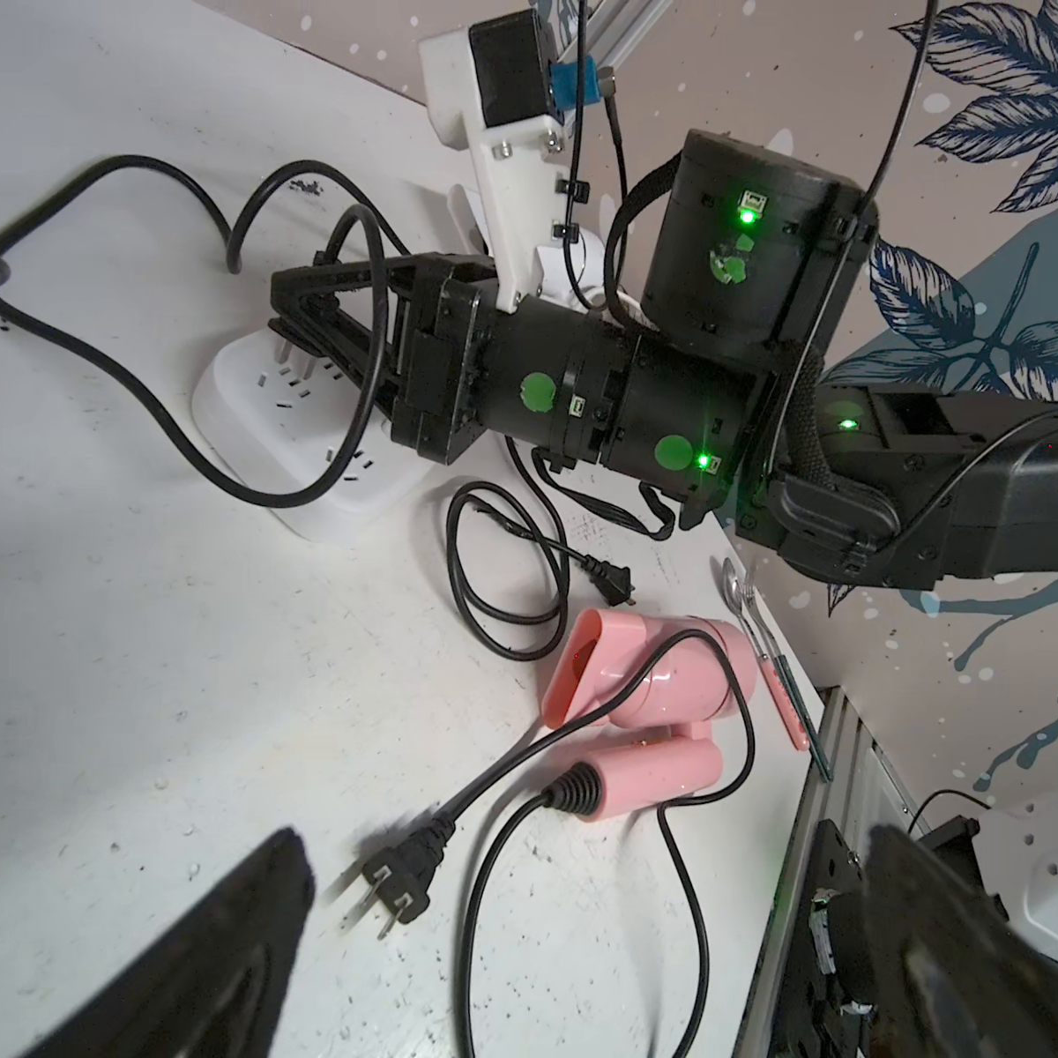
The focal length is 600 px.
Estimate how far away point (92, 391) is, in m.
0.242
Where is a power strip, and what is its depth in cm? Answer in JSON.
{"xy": [271, 398], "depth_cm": 26.8}
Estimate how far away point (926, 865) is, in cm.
8.2
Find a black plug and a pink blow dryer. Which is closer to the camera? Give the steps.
Black plug: at (401, 868), depth ≈ 23.2 cm
Pink blow dryer: at (659, 769), depth ≈ 35.0 cm
Depths: 23.2 < 35.0
Closer to the camera: black plug
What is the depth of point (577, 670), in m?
0.336
